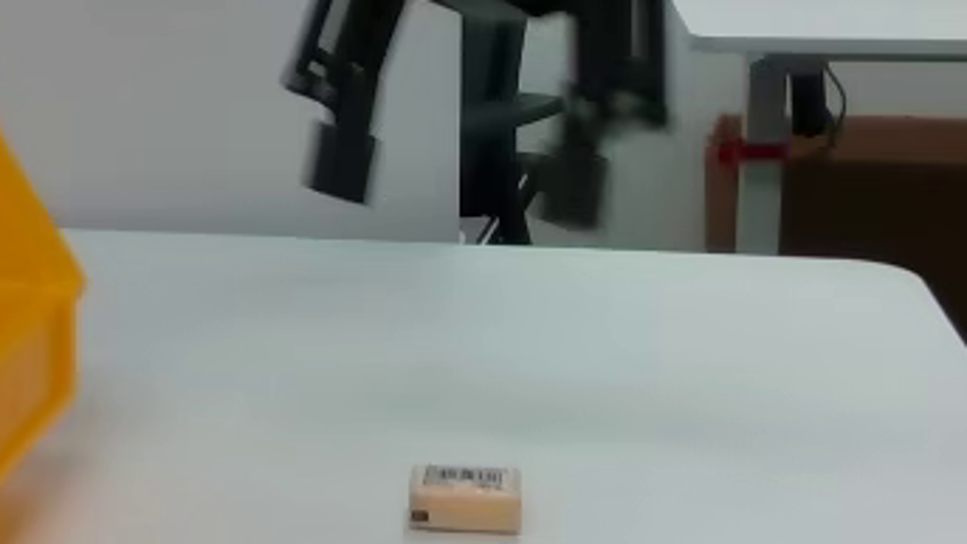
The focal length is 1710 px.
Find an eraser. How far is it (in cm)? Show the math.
Location: (449, 497)
Edge pixels: (409, 496), (519, 502)
Span in pixels = √((519 - 409)² + (502 - 496)²) = 110 px
True span ≈ 3.1 cm
Distance from the camera = focal length · true span / span in pixels = 1710 · 3.1 / 110 = 48.2 cm
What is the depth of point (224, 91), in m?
0.830
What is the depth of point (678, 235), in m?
2.806
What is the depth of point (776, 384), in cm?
60.4
